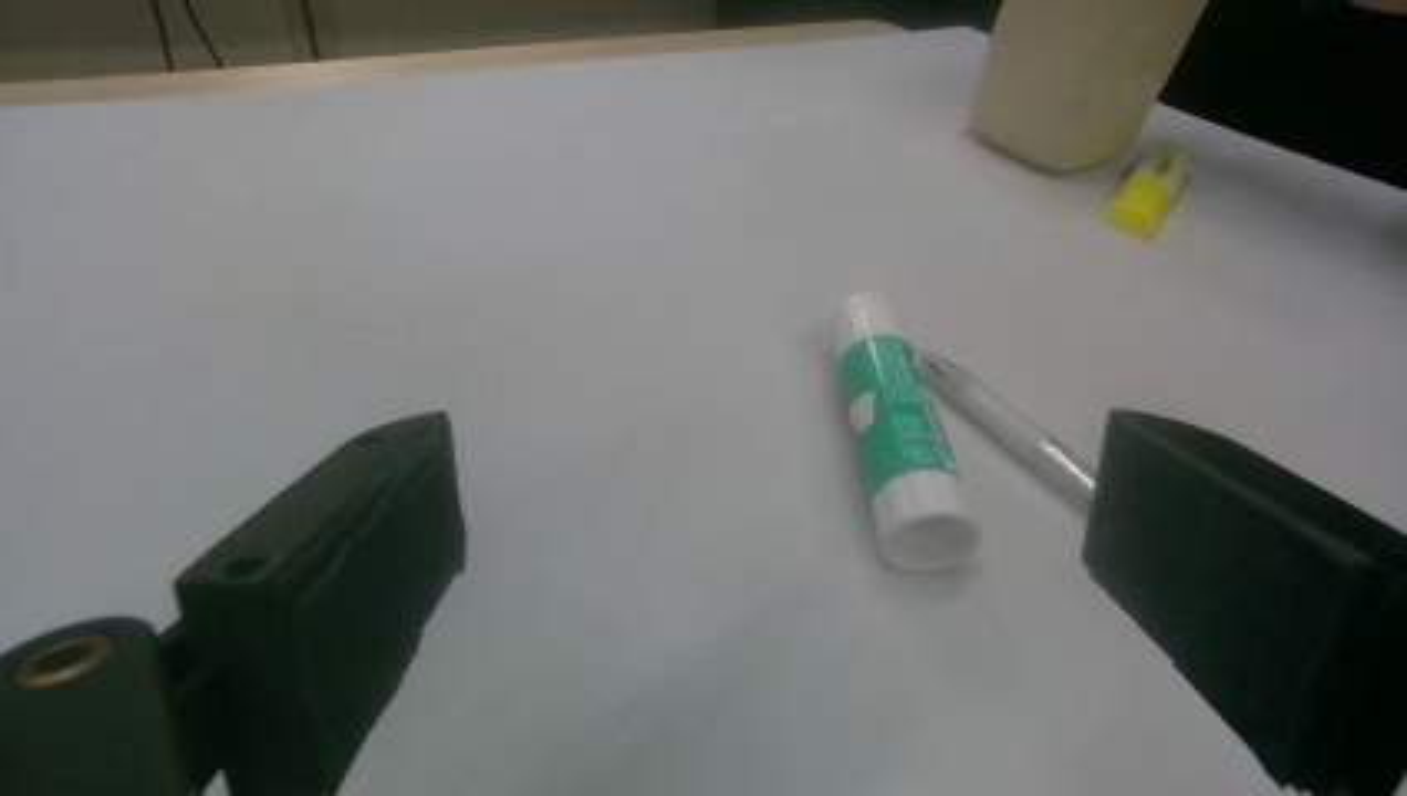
### Measured from the camera's view, what's the offset of the silver pen near x=1063, y=472 from the glue stick near x=924, y=529 in left/right, up/down and forward/back?
A. left 2.1 in, up 0.4 in, forward 1.5 in
B. right 2.1 in, up 0.4 in, forward 1.5 in
B

### width of the glue stick near x=924, y=529 more than 0.44 in?
A. No
B. Yes
B

